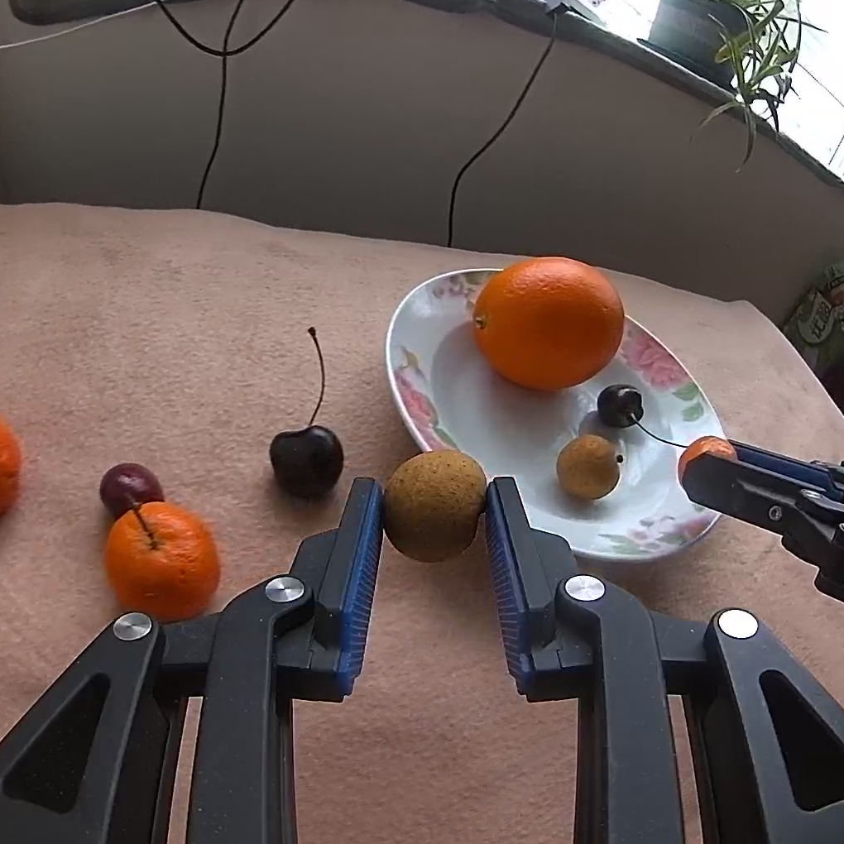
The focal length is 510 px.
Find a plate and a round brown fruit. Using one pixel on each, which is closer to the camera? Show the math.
Plate: at (412, 392), depth ≈ 20.1 cm
Round brown fruit: at (434, 505), depth ≈ 11.0 cm
Compare the depths: 11.0 < 20.1
Closer: round brown fruit
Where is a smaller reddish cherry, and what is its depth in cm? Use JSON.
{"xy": [131, 487], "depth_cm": 14.3}
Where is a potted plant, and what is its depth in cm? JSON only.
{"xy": [718, 11], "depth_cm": 38.9}
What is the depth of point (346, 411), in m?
0.218
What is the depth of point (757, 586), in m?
0.201
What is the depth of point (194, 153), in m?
0.381
